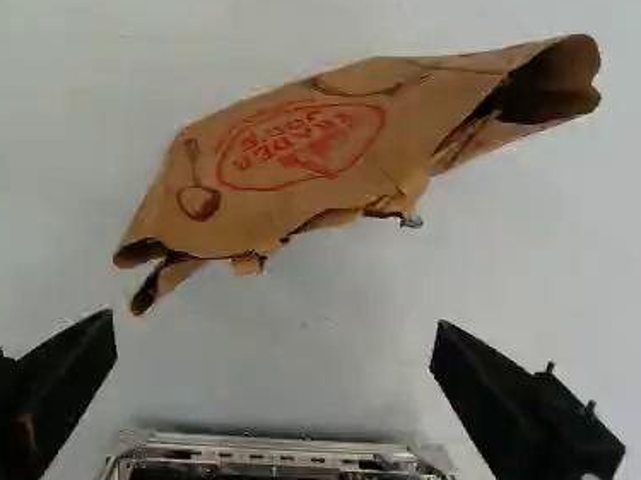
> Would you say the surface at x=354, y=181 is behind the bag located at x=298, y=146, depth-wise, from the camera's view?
nope
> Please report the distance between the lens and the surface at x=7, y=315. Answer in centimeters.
roughly 63.7 centimeters
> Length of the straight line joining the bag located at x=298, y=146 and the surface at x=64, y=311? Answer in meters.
roughly 0.514 meters
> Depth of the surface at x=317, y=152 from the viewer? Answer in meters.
roughly 0.401 meters
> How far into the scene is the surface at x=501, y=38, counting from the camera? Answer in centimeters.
roughly 61.0 centimeters
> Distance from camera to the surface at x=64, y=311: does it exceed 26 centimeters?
yep
